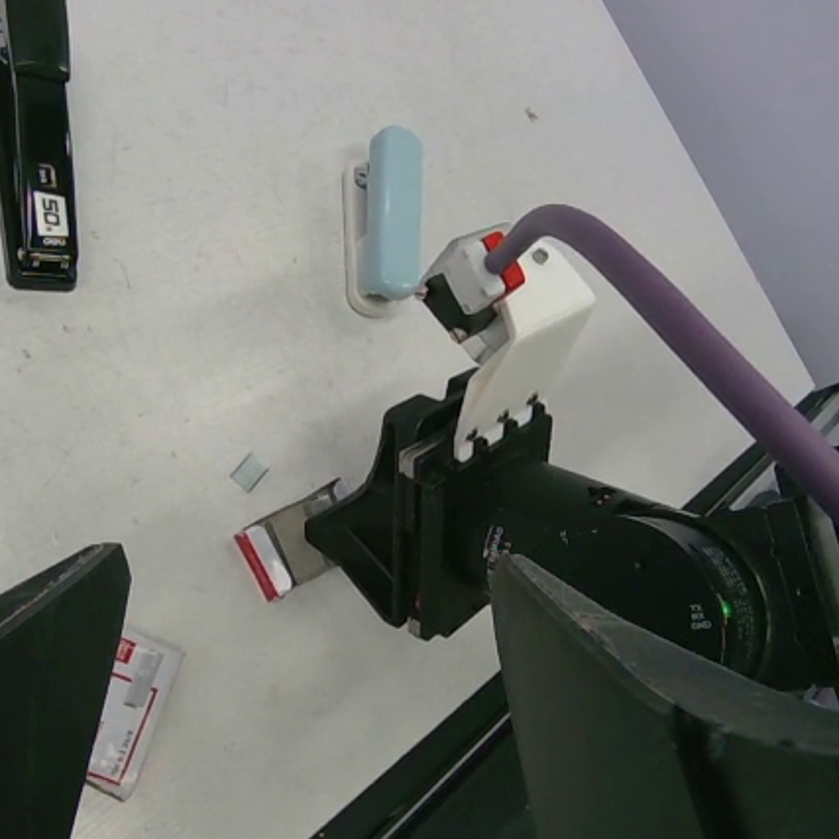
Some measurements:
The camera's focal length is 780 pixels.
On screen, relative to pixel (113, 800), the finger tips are higher.
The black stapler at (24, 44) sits 31.4cm from the gripper's fingertips.
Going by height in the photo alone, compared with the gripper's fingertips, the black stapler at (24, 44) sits higher.
